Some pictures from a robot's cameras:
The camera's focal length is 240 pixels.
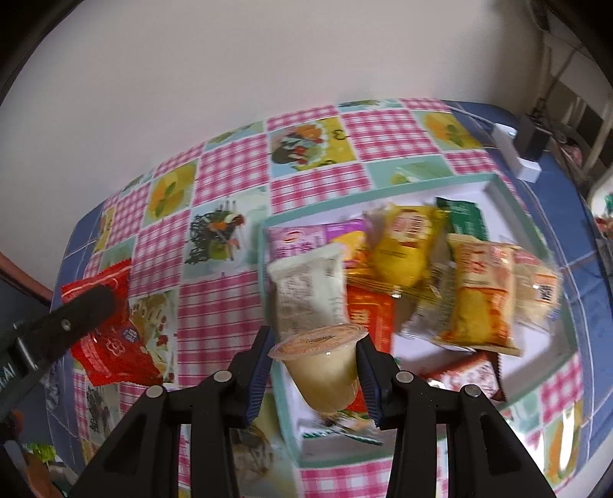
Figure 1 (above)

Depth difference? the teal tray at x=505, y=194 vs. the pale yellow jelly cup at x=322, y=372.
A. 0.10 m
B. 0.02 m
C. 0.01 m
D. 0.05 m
A. 0.10 m
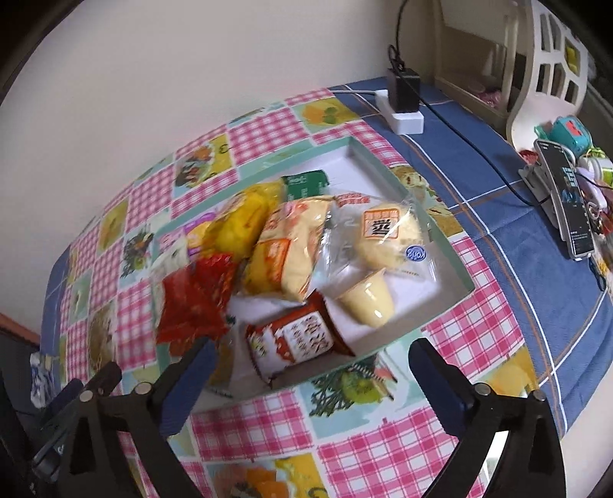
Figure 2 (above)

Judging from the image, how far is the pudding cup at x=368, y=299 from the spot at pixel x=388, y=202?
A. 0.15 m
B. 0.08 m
B. 0.08 m
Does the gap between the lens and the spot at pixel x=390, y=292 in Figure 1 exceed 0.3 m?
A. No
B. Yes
A. No
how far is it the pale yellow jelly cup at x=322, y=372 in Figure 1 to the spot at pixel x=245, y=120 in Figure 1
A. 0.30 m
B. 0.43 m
B. 0.43 m
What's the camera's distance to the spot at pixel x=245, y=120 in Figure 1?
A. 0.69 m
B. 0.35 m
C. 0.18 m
B. 0.35 m
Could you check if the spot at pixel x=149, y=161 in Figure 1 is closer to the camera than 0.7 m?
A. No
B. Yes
B. Yes
